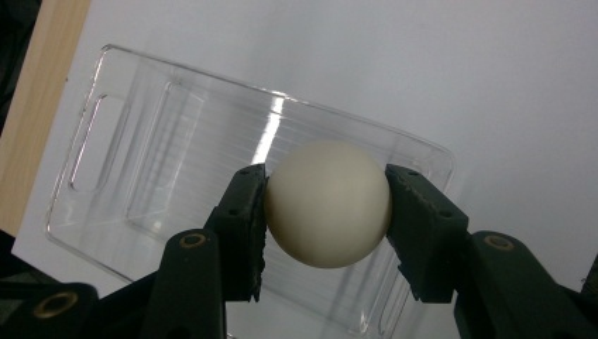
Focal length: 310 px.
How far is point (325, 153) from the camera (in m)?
0.085
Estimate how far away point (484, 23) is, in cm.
24.1
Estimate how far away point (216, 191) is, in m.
0.290
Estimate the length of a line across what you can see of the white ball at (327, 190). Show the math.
Real span: about 3.5 cm
Endpoints: (327, 141), (327, 267)
Apparent span = 267 - 141 = 126 px
